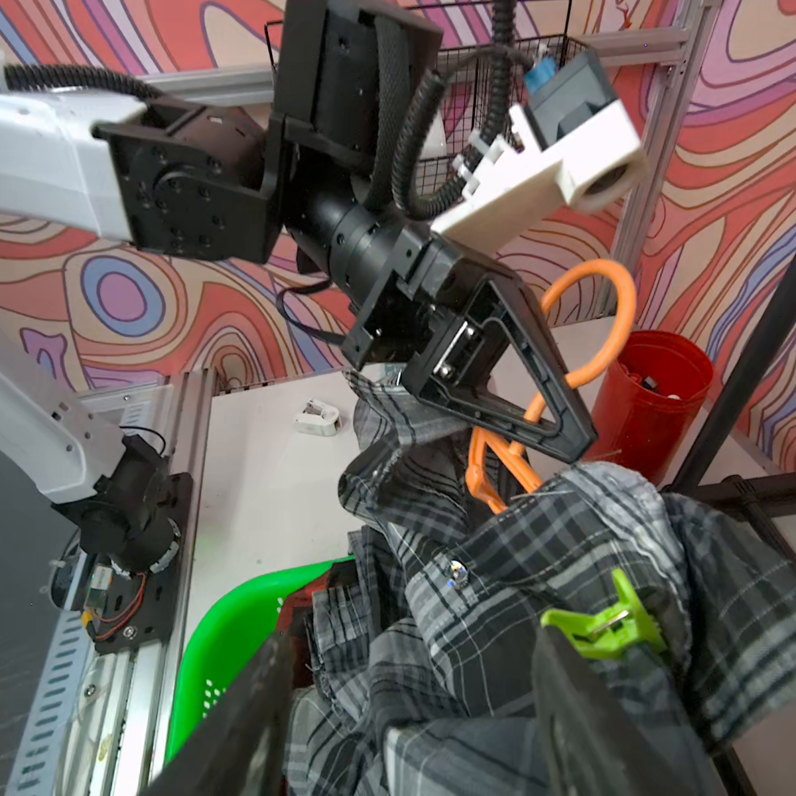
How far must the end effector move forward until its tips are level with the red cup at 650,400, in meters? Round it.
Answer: 0.35m
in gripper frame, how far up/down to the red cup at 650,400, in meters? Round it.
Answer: down by 0.12m
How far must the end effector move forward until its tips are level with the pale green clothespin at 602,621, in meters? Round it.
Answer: 0.04m
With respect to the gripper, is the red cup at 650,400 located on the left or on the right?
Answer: right
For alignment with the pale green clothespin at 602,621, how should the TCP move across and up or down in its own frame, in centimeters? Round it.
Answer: right by 6cm, then down by 4cm
